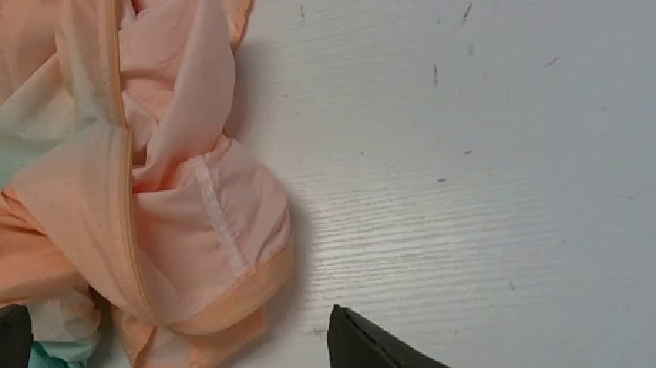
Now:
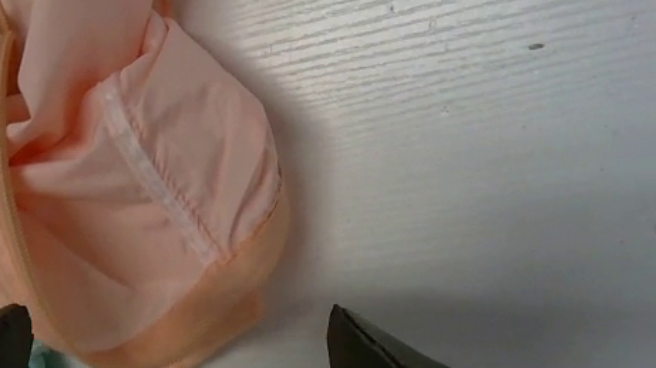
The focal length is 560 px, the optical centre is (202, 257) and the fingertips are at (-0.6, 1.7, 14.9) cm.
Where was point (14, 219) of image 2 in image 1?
[131, 217]
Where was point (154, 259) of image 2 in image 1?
[201, 273]
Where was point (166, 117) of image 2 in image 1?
[230, 179]
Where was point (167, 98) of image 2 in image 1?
[232, 169]
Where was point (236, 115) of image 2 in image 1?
[270, 189]
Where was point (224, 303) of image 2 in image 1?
[245, 303]
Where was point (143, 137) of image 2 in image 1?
[216, 186]
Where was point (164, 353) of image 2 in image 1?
[199, 333]
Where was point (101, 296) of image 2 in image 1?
[163, 291]
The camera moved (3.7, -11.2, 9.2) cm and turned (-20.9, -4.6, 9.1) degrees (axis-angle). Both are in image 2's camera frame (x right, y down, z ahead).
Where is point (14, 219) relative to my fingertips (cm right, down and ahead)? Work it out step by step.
Same point in image 1: (131, 217)
Lens distortion: small
Without the rotation = (131, 217) rotated by (20.9, 4.6, -9.1) degrees = (149, 8)
Parallax in y = 8 − 219 = -211 px
Pixels from centre = 8 − 257 = -249 px
Depth = (focal length × move down − pixels from centre × move ahead) / parallax = (560 × (-11.2) − (-249) × 9.2) / (-211) = (-6272 − (-2290.8)) / (-211) = -3981.2 / (-211) = 18.9 cm
Right of the camera = (x − centre x) × depth / focal length = (14 − 202) × 18.9 / 560 = -6.3 cm
Down from the camera = (y − centre y) × depth / focal length = (219 − 257) × 18.9 / 560 = -1.3 cm
Offset = (right, down, depth) − fingertips = (-6.3, -1.3, 18.9) − (-0.6, 1.7, 14.9) = (-5.7, -3.0, 4.0) cm
Between the fingers? no
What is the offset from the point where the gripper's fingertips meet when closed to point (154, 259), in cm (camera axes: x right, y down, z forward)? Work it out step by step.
Same point in image 1: (201, 273)
Lens distortion: small
Without the rotation = (201, 273) rotated by (20.9, 4.6, -9.1) degrees = (233, 58)
Parallax in y = 58 − 259 = -201 px
Pixels from centre = 58 − 257 = -199 px
Depth = (focal length × move down − pixels from centre × move ahead) / parallax = (560 × (-11.2) − (-199) × 9.2) / (-201) = (-6272 − (-1830.8)) / (-201) = -4441.2 / (-201) = 22.1 cm
Right of the camera = (x − centre x) × depth / focal length = (154 − 202) × 22.1 / 560 = -1.9 cm
Down from the camera = (y − centre y) × depth / focal length = (259 − 257) × 22.1 / 560 = 0.1 cm
Offset = (right, down, depth) − fingertips = (-1.9, 0.1, 22.1) − (-0.6, 1.7, 14.9) = (-1.3, -1.6, 7.2) cm
Between the fingers? no
